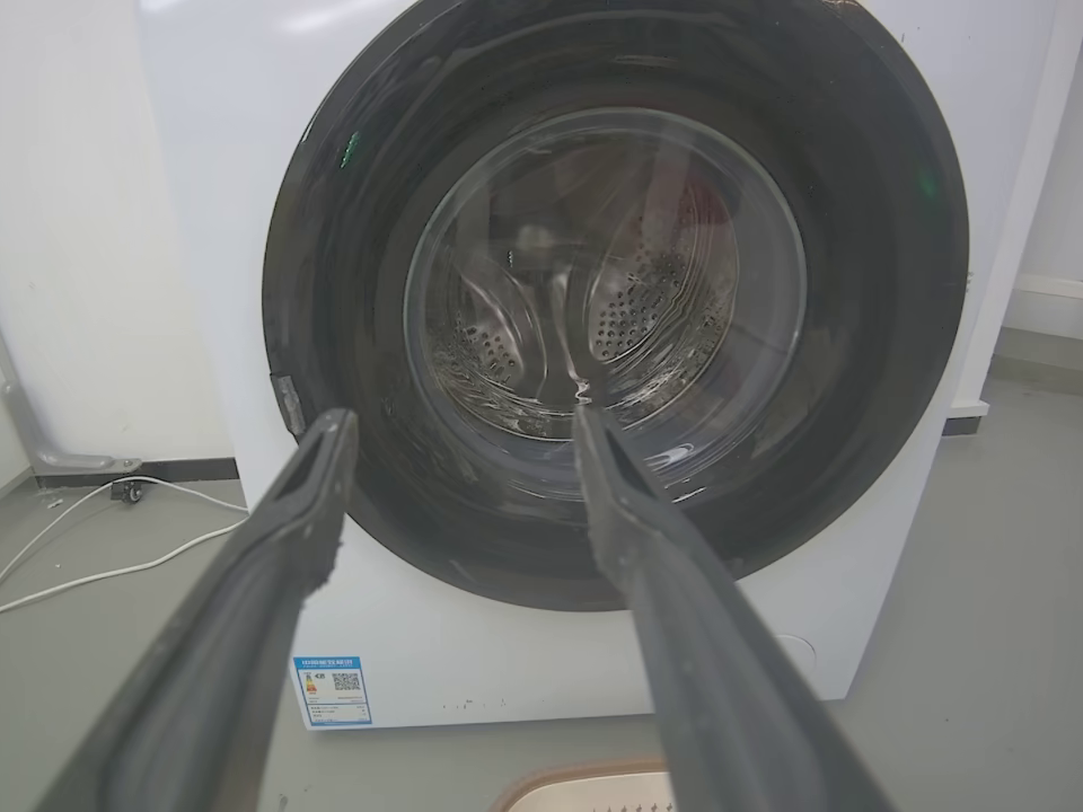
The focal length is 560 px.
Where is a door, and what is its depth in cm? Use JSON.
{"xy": [464, 417], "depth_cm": 49.7}
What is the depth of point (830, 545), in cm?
51.4
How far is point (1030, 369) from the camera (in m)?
1.340
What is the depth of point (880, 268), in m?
0.378
